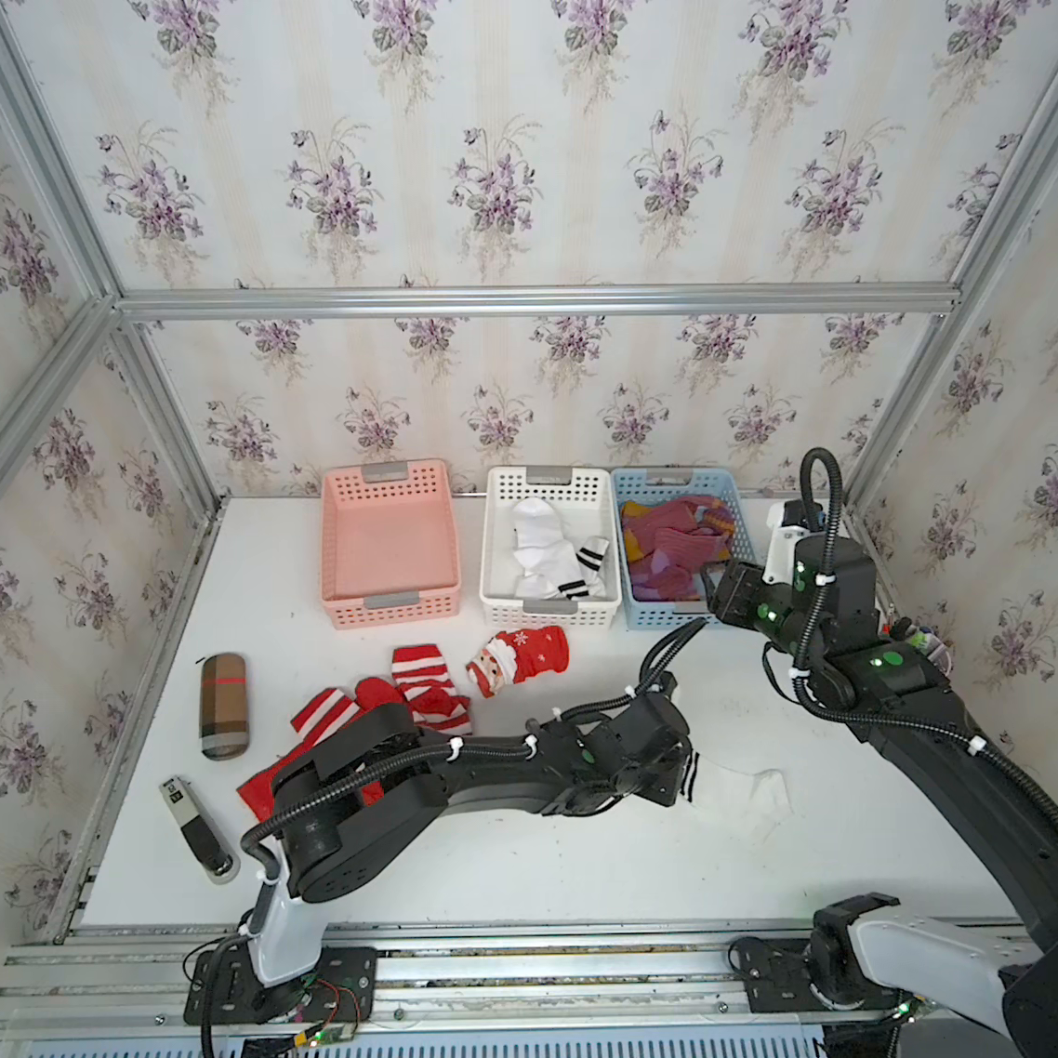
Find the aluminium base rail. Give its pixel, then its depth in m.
(434, 981), 0.755 m
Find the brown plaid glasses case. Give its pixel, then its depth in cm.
(224, 727), 90.8 cm
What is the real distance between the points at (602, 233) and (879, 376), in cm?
50.4
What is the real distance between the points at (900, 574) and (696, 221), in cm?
66.9
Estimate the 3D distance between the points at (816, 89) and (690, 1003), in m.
1.056
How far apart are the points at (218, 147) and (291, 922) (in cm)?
86.4
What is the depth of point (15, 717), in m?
0.787
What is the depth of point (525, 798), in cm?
59.3
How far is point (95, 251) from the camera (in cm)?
87.8
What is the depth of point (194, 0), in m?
0.728
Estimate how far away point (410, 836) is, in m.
0.477
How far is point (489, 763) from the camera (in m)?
0.553
